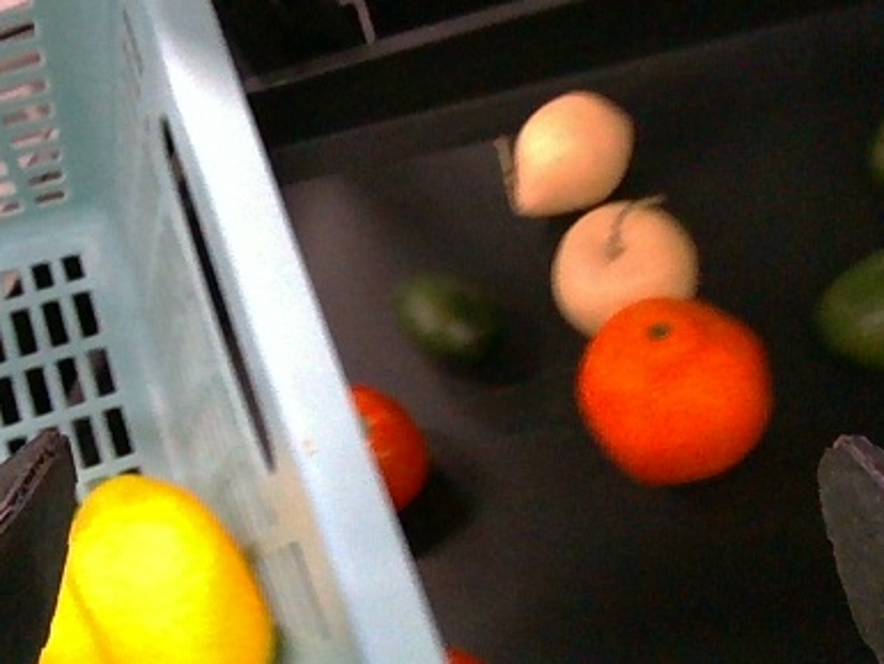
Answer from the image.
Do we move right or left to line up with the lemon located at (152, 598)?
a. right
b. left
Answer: b
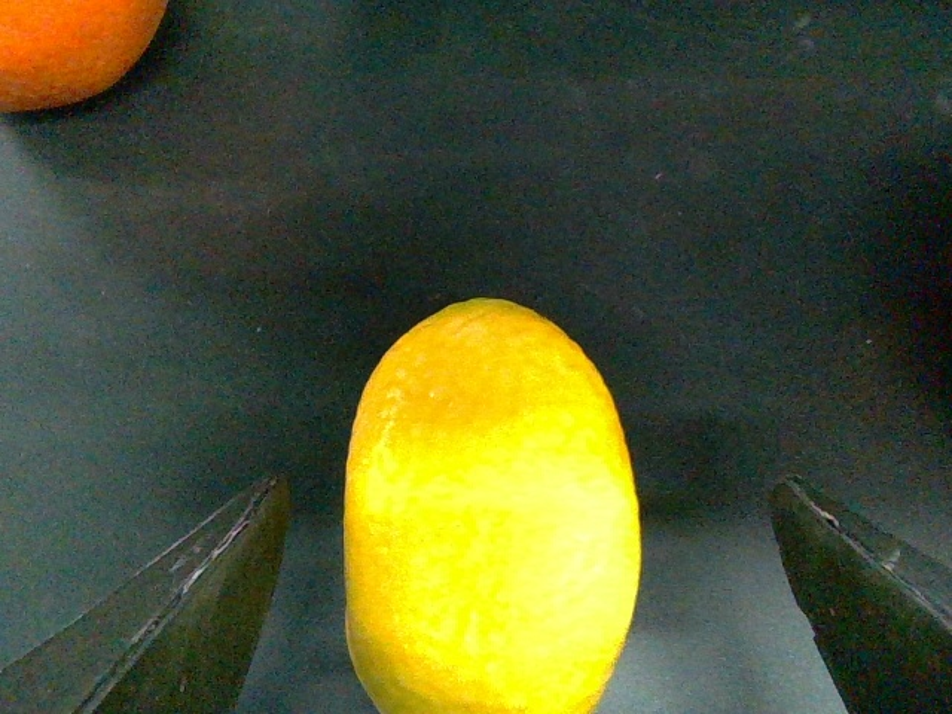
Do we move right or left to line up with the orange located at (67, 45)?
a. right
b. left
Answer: b
